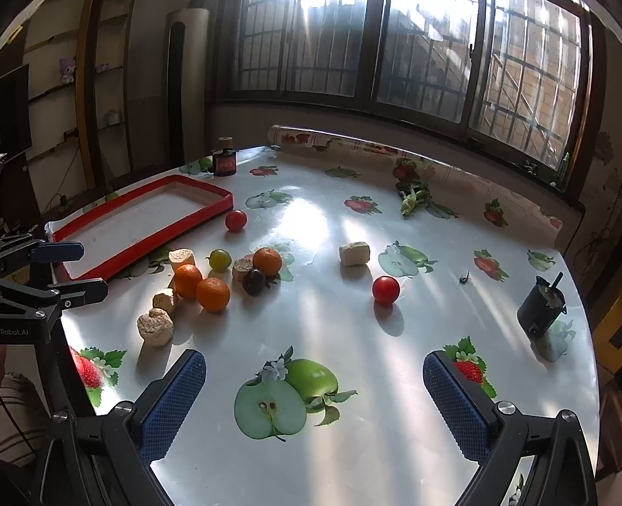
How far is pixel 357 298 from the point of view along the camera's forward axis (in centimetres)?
29.8

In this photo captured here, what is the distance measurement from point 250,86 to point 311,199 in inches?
81.07

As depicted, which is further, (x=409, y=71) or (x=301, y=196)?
(x=409, y=71)

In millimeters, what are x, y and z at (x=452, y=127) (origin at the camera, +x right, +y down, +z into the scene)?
(766, -702, 1179)

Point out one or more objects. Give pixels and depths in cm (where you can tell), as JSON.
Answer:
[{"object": "small dark bottle", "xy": [224, 158], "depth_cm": 56.9}, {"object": "green sprig", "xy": [413, 199], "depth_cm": 50.2}, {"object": "dark grape", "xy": [253, 281], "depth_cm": 27.9}, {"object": "black container", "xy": [541, 310]}, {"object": "red-rimmed tray", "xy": [203, 212], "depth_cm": 38.4}, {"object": "green grape", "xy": [220, 259], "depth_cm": 30.4}]

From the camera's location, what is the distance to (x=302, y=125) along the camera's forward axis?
1618mm

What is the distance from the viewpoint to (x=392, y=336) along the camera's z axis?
255 mm

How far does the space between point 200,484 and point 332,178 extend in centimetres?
62.0

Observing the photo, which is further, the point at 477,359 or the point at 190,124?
the point at 190,124

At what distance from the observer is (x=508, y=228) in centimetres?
52.8

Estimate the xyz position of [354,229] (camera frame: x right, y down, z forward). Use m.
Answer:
(0.070, -0.038, 0.423)

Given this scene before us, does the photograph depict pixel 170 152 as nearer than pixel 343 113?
No

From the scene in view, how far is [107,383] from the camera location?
0.533 feet

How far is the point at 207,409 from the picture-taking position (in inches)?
6.85

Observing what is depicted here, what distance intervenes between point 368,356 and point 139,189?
0.516m

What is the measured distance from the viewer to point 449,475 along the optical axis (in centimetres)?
13.3

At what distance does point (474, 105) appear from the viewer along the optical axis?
1059 mm

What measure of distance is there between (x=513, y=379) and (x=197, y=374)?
31.0 centimetres
